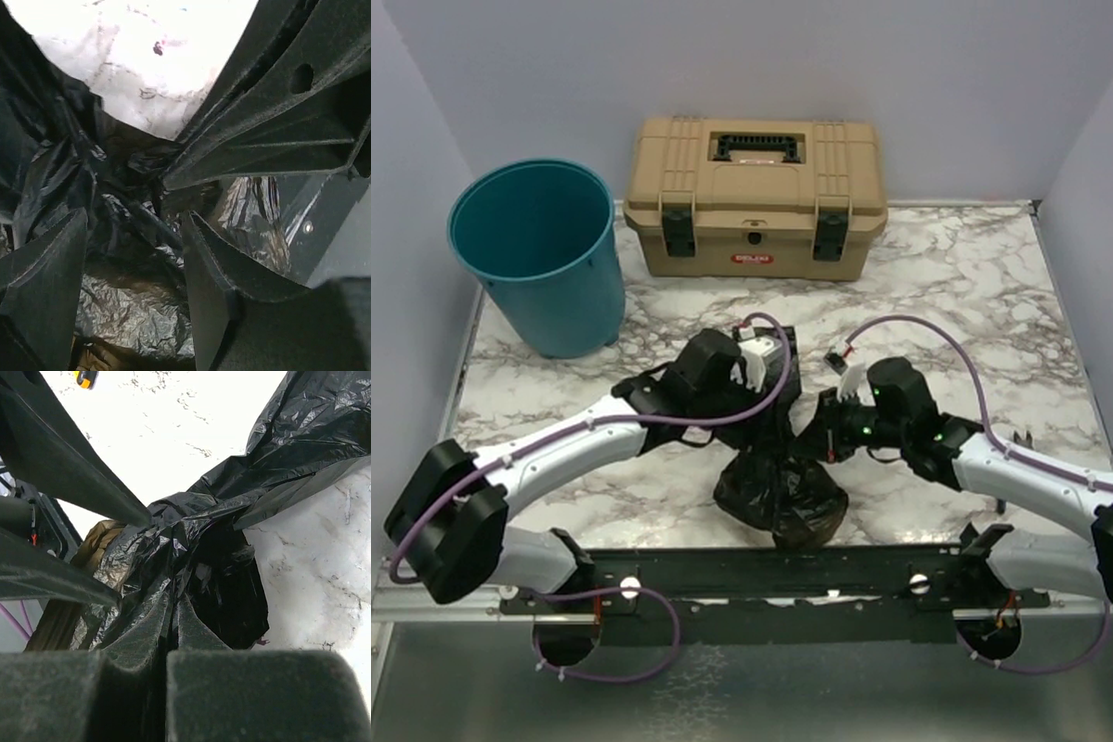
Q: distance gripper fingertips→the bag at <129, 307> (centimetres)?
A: 6.9 cm
